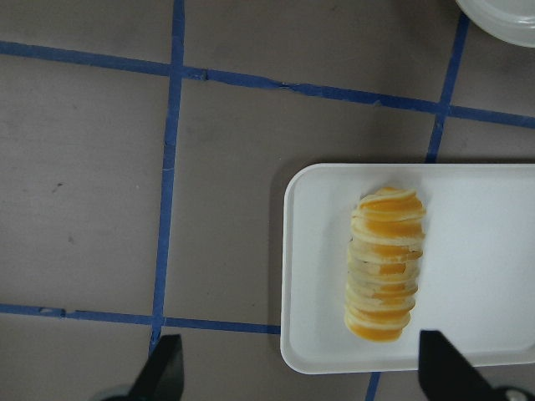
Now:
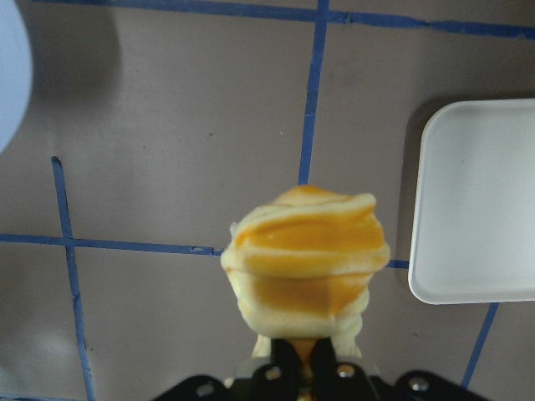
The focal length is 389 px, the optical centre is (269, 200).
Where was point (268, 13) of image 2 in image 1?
[120, 64]
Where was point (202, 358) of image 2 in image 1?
out of view
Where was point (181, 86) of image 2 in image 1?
[26, 132]
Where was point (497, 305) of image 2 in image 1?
[379, 374]
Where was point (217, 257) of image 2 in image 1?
[70, 320]
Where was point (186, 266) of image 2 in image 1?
[34, 330]
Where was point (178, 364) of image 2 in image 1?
out of view
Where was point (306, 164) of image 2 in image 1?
[166, 220]
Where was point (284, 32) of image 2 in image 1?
[137, 84]
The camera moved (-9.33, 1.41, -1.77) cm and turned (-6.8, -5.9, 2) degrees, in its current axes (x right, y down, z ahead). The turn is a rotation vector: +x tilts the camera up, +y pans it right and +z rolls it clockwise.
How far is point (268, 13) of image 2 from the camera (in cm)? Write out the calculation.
Same point in image 1: (120, 64)
Lens distortion: small
With the camera's turn undone = (120, 64) rotated by (6.8, 5.9, -2) degrees = (153, 20)
Shift in x = 153 - 268 = -115 px
Pixels from centre = 153 - 269 = -116 px
Depth = (focal length · move right - pixels from centre · move ahead) / shift = (389 · (-9.33) - (-116) · (-1.77)) / (-115) = (-3629.37 - 205.32) / (-115) = -3834.69 / (-115) = 33.3 cm
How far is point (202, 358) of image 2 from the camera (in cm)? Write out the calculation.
Same point in image 1: out of view, so can't triangulate
Estimated depth ≈ 48.2 cm
